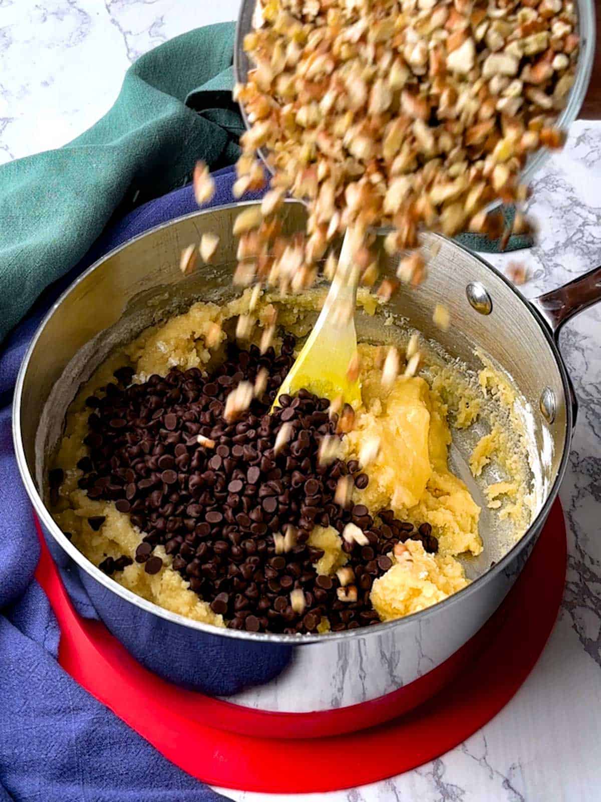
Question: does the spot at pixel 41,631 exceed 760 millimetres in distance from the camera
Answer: no

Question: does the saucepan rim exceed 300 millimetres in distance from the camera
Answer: yes

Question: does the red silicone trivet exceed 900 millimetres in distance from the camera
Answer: no

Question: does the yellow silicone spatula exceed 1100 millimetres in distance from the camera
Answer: no

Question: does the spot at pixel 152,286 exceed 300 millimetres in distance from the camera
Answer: yes

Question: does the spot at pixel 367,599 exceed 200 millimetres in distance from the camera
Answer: yes

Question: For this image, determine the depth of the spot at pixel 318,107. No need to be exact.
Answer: 520 millimetres

